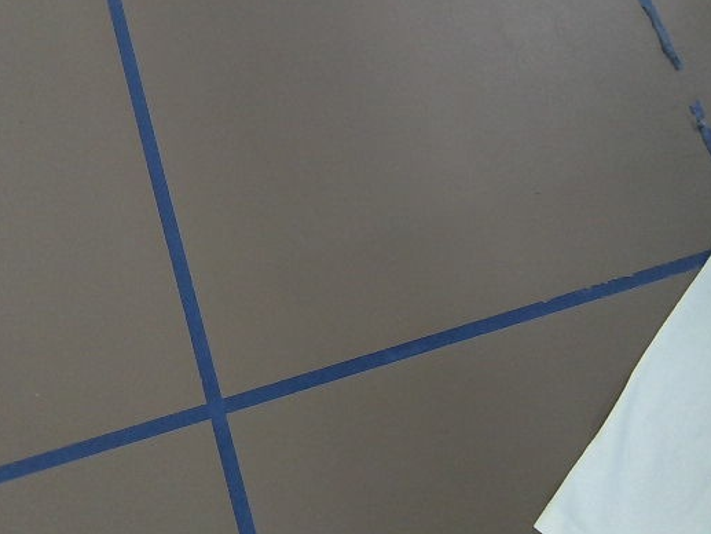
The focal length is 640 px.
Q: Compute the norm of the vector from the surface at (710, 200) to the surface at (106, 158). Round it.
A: about 44 cm
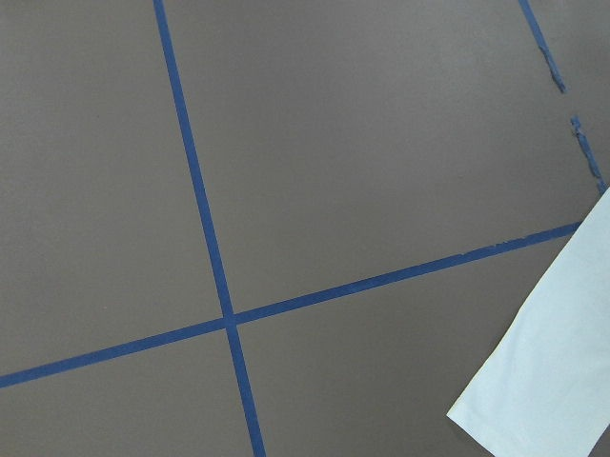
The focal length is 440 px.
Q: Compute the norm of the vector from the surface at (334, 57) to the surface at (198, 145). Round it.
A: about 17 cm
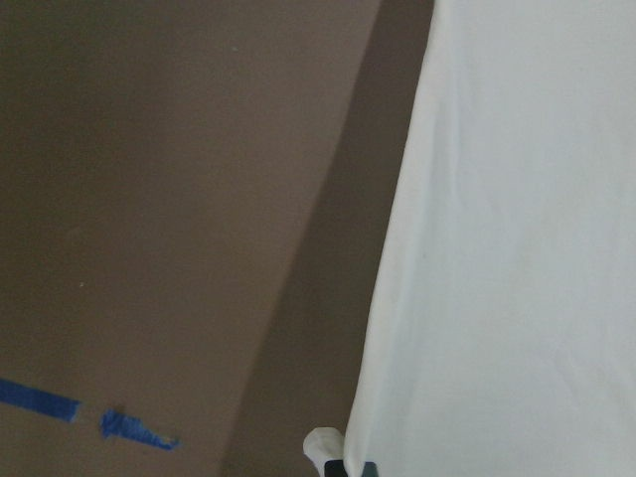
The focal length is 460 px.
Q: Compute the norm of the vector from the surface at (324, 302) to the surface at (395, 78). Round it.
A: about 11 cm
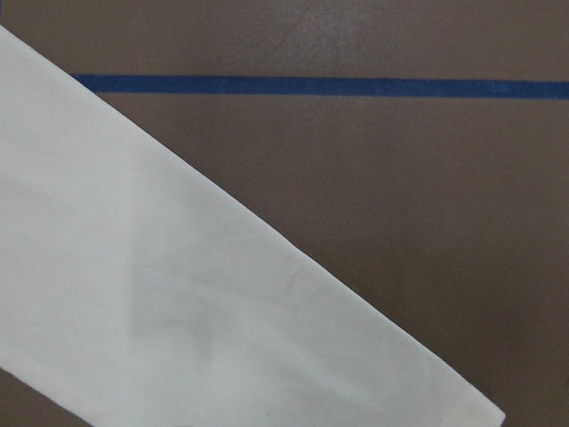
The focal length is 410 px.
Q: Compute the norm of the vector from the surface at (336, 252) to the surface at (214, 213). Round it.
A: about 7 cm
